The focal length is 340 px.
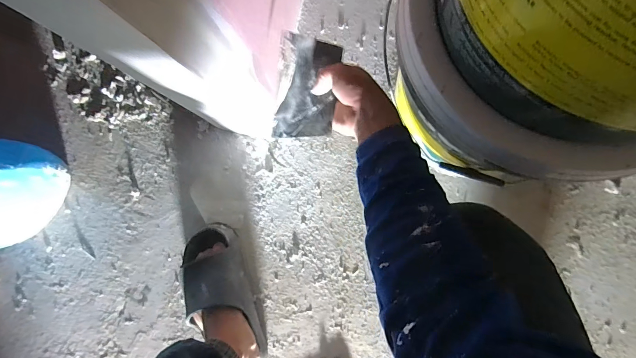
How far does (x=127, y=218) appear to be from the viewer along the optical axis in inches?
26.74

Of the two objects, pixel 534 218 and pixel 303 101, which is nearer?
pixel 303 101

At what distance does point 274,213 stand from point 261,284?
13.4cm

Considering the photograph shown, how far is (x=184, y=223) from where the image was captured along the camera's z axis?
658mm

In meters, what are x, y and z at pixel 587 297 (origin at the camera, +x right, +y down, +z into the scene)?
(0.449, 0.197, 0.564)

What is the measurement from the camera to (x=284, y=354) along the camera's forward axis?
62.4 centimetres

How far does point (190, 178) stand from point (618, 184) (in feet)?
2.536

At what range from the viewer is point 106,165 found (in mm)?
689

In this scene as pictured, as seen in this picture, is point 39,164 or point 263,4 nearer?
point 263,4

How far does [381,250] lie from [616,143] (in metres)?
0.207

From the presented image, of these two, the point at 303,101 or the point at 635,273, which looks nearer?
the point at 303,101

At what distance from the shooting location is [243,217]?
2.114ft

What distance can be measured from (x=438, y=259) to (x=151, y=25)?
297 mm

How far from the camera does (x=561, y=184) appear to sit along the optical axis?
0.584m

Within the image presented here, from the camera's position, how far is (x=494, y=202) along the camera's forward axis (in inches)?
23.15

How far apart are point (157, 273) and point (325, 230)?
340 mm

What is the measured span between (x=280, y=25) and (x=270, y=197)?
1.001 ft

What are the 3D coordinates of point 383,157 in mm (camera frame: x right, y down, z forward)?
(70, -23, 362)

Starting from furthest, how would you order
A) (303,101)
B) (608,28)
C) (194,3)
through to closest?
(303,101) > (194,3) > (608,28)

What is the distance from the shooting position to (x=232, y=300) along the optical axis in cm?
56.4

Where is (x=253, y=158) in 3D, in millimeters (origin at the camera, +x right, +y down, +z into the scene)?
(-124, -40, 653)

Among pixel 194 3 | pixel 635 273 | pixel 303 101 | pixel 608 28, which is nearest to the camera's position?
pixel 608 28

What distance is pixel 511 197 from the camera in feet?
1.893
